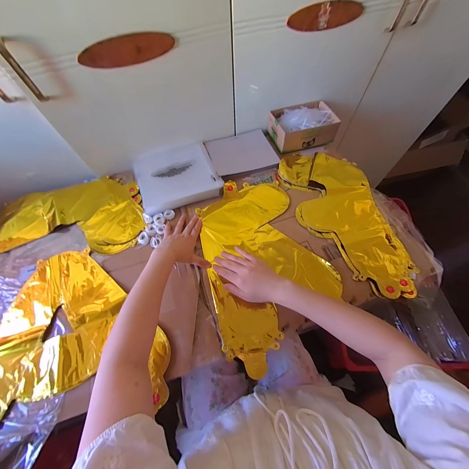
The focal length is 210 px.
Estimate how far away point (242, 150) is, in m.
0.642
